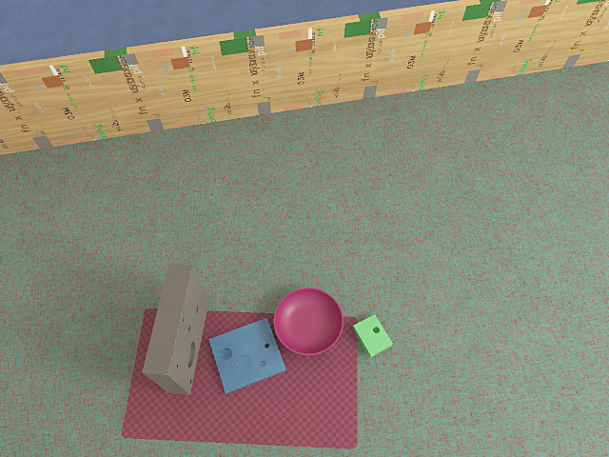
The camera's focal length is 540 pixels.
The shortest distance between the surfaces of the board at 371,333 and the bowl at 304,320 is 1.0 in.
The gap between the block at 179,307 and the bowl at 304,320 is 5.7 in.
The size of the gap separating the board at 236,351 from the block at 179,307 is 0.7 in.
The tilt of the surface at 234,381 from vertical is 90°.
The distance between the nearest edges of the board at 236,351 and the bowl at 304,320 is 0.6 in.
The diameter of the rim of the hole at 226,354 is 0.9 in.
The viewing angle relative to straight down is 27°.
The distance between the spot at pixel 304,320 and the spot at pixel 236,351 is 6.0 in.
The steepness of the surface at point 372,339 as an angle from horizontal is 0°.
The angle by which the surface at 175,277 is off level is 0°.
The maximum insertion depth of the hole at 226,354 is 0.3 in.
